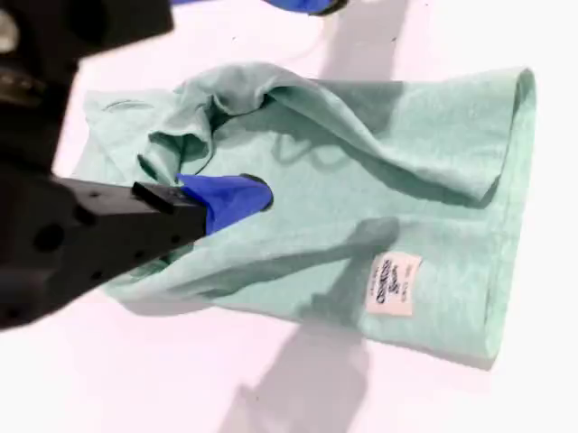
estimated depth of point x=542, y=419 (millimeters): 126
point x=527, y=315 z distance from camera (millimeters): 137
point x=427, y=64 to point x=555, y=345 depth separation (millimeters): 61
